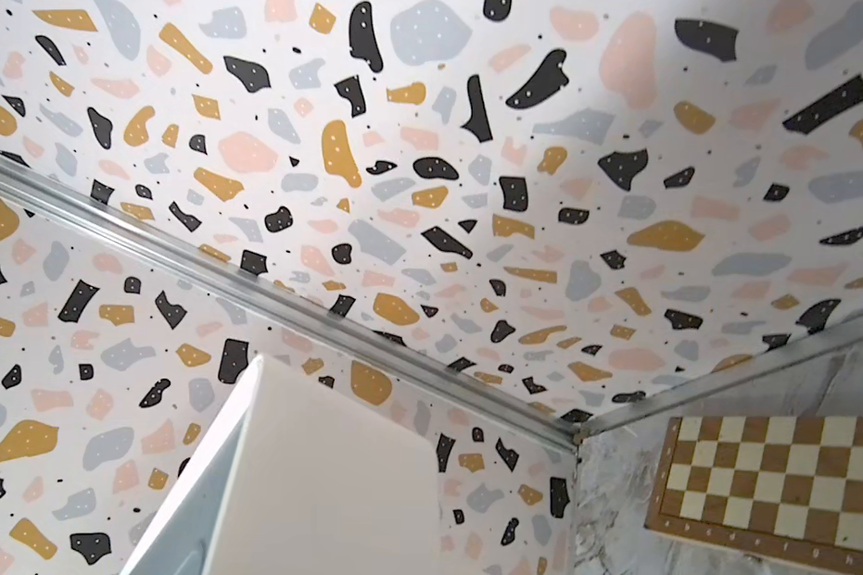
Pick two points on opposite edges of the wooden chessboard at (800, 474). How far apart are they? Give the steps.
True size ≈ 11.8 cm
Endpoints: (780, 560), (814, 418)
Size in the image = sqrt((814 - 780)^2 + (560 - 418)^2) = 146 px
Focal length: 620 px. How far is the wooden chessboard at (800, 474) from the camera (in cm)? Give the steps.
Depth = focal length * true size / size in the image = 620 * 11.8 / 146 = 50.1 cm
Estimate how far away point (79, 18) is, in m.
0.544
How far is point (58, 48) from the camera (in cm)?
57.4
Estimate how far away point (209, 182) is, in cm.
67.6
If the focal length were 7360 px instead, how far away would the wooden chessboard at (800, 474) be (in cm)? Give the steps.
Depth = focal length * true size / size in the image = 7360 * 11.8 / 146 = 594.8 cm
